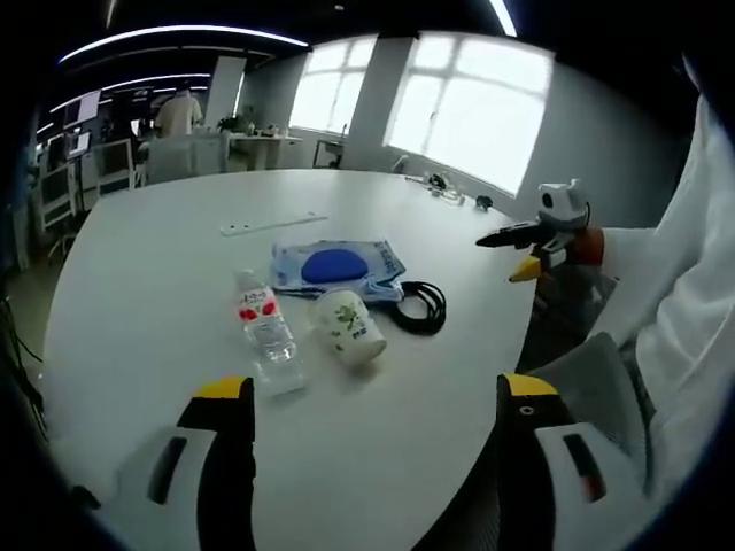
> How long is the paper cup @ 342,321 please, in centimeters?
9.4 cm
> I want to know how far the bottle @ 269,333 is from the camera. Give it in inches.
8.8 in
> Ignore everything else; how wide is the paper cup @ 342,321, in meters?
0.063 m
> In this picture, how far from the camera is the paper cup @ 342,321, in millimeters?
265 mm
